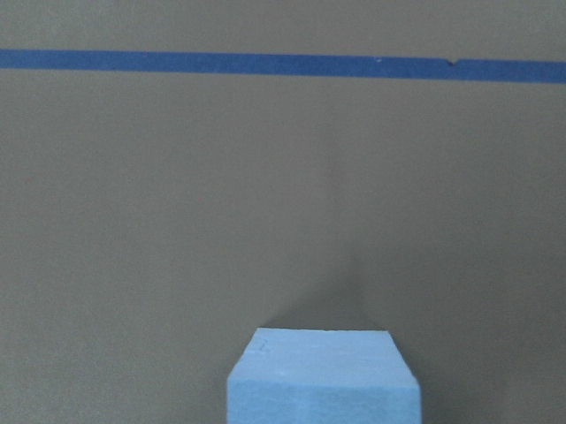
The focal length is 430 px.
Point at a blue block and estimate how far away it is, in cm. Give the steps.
Location: (294, 375)
Endpoints: (230, 375), (412, 375)
Size in the image = 412 - 230 = 182 px
Physical size: about 5.6 cm
Distance from the camera = focal length * physical size / size in the image = 430 * 5.6 / 182 = 13.2 cm
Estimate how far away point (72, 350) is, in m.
0.187
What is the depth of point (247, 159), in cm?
18.8
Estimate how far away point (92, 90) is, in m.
0.194
